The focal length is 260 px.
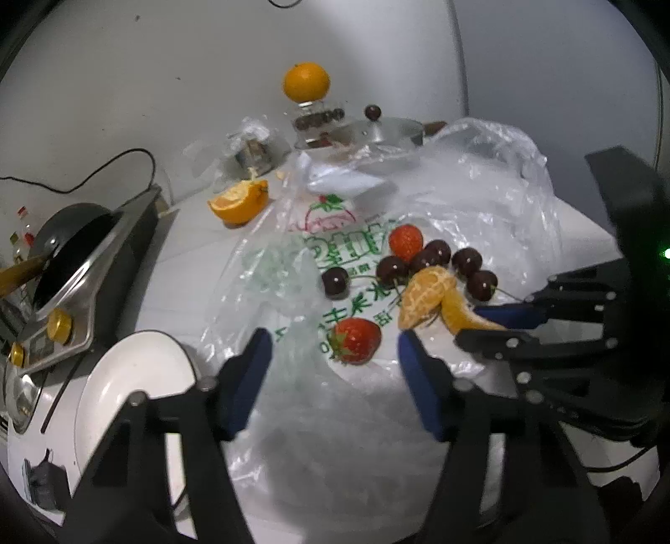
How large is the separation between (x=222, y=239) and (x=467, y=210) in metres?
0.32

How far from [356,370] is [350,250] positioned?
133 mm

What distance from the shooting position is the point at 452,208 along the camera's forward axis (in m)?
0.23

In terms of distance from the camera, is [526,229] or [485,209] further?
[485,209]

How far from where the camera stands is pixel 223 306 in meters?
0.20

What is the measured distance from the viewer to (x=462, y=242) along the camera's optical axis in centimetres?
22.2

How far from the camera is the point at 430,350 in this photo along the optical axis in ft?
0.56

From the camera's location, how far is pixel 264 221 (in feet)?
0.70

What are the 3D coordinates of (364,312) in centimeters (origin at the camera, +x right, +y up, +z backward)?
(2.6, -3.5, -20.8)

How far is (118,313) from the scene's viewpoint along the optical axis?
0.862 ft

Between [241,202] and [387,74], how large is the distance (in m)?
0.58

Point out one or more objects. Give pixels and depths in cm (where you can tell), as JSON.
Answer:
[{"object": "lidded metal pot", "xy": [389, 130], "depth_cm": 37.5}, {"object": "whole orange", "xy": [305, 82], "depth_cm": 39.0}, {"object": "white table", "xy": [201, 251], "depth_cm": 33.8}, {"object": "strawberry", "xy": [355, 339], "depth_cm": 16.1}, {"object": "dark pan", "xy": [69, 231]}, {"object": "white plate", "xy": [125, 393]}]

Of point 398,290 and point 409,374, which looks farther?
point 398,290

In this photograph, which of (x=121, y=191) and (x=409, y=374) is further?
(x=121, y=191)

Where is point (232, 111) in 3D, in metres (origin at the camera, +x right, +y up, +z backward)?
(-0.239, 0.376, -0.488)

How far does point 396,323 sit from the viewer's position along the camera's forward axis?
0.635 ft

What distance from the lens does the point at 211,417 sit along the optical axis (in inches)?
2.48

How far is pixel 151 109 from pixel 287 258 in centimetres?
55.1
